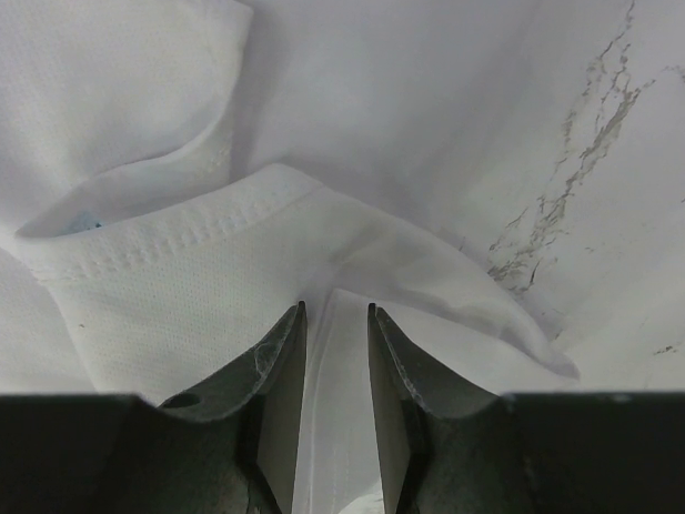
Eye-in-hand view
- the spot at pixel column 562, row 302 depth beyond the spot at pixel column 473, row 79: 0.052 metres.
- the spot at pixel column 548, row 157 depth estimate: 0.159 metres.
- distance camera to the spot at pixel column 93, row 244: 0.125 metres.
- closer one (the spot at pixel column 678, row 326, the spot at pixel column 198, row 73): The spot at pixel column 198, row 73.
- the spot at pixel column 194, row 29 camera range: 0.121 metres.
